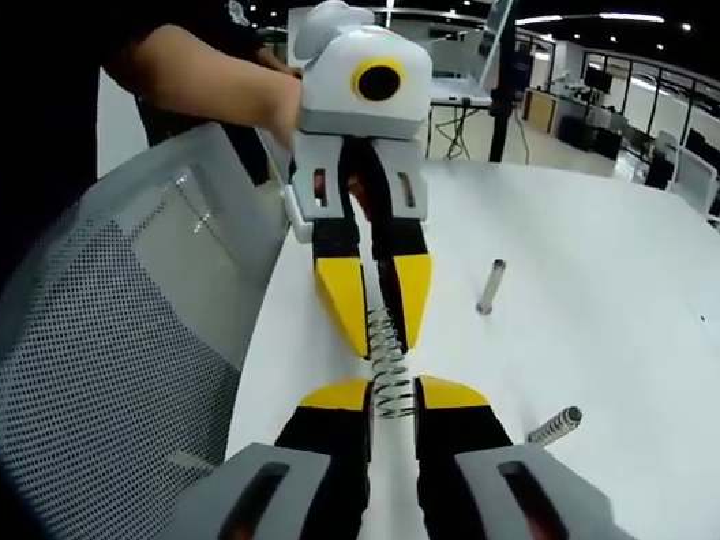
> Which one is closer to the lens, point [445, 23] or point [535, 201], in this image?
Point [535, 201]
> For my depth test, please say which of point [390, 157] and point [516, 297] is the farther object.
Point [516, 297]
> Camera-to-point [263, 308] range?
Around 26.7cm
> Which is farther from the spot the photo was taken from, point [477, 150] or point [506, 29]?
Point [477, 150]
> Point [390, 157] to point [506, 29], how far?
Around 58.8cm
